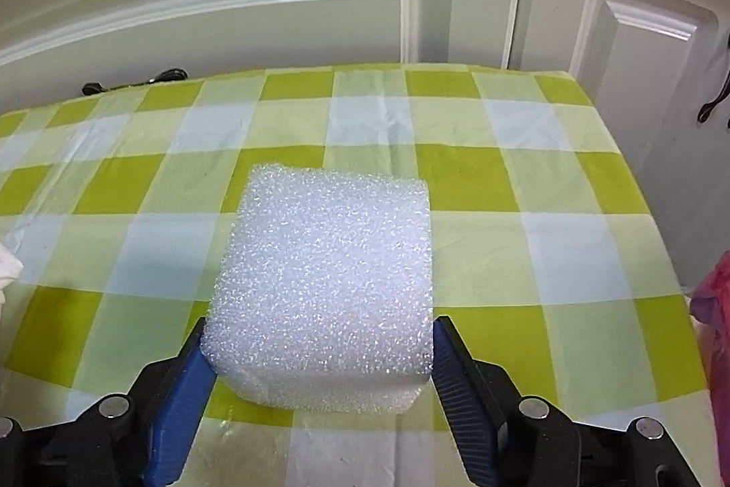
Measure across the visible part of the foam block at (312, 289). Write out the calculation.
Actual span ≈ 6.0 cm
Endpoints: (216, 280), (432, 302)
Apparent span = sqrt((432 - 216)^2 + (302 - 280)^2) = 217 px
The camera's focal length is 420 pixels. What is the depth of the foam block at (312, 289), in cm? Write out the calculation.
Distance from the camera = focal length * actual span / apparent span = 420 * 6.0 / 217 = 11.6 cm
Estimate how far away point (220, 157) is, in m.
0.26
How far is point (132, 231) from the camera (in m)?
0.23
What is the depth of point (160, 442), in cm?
6.8
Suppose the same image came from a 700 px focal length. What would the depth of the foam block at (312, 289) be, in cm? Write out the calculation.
Distance from the camera = focal length * actual span / apparent span = 700 * 6.0 / 217 = 19.4 cm
